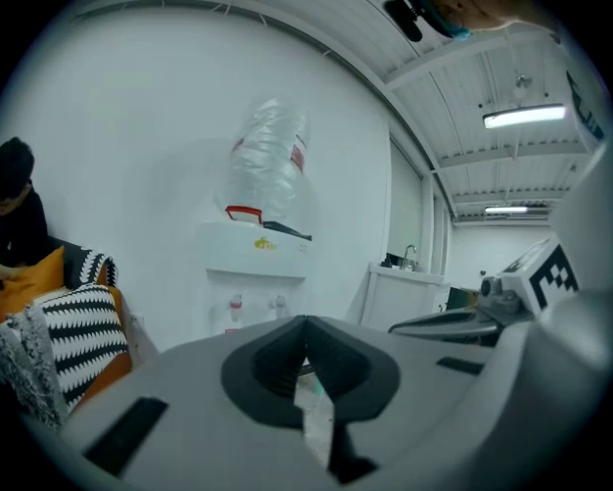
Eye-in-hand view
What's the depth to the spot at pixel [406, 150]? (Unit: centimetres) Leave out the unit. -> 181.9
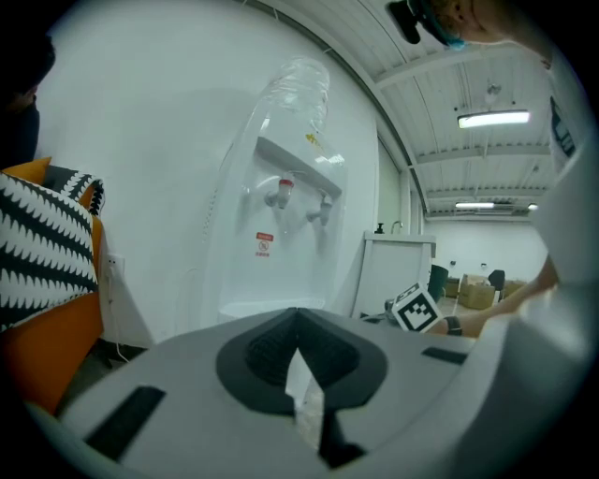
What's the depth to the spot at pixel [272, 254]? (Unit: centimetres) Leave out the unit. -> 26.9
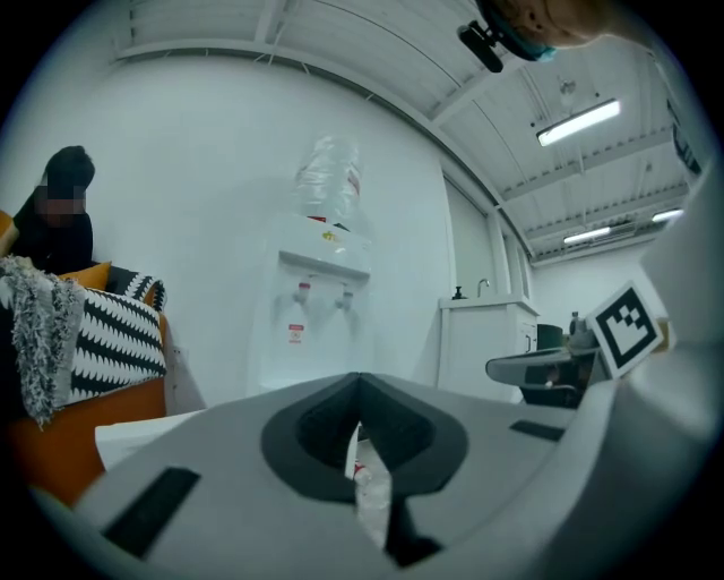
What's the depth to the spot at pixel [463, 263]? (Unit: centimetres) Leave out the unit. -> 168.3
